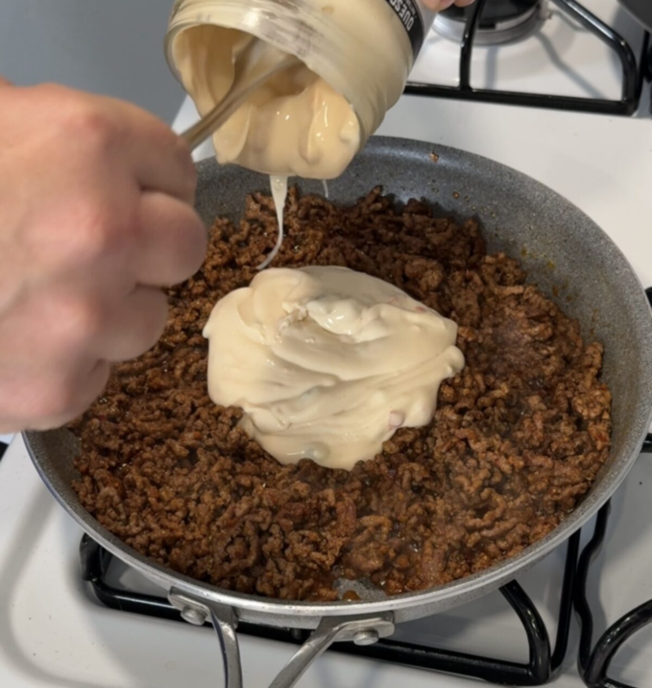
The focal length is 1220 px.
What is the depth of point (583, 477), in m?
0.528
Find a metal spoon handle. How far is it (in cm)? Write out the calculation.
Location: (241, 87)
Edges: (189, 145), (276, 49)
Apparent size = √((276 - 189)² + (145 - 49)²) = 130 px
Real size ≈ 5.2 cm
Distance from the camera = focal length · real size / apparent size = 1220 · 5.2 / 130 = 48.8 cm
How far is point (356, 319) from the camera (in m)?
0.577
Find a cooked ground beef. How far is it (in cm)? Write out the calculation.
Location: (393, 494)
Edges: (75, 482), (595, 375)
Apparent size = √((595 - 75)² + (482 - 375)²) = 531 px
Real size ≈ 24.4 cm
Distance from the camera = focal length · real size / apparent size = 1220 · 24.4 / 531 = 56.1 cm
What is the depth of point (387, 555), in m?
0.530
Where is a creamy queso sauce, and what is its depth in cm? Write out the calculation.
Location: (327, 361)
Edges: (209, 355), (459, 369)
Apparent size = √((459 - 209)² + (369 - 355)²) = 250 px
Real size ≈ 11.8 cm
Distance from the camera = focal length · real size / apparent size = 1220 · 11.8 / 250 = 57.6 cm
